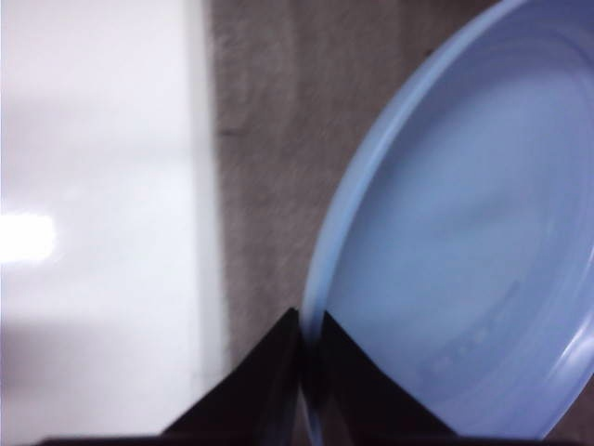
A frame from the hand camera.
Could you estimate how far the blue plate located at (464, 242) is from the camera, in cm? 16.5
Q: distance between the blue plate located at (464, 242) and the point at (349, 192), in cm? 8.4
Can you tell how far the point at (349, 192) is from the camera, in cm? 10.0
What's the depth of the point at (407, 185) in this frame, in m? 0.144
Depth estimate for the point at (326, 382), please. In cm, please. 9.0
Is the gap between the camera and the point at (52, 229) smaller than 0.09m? No.
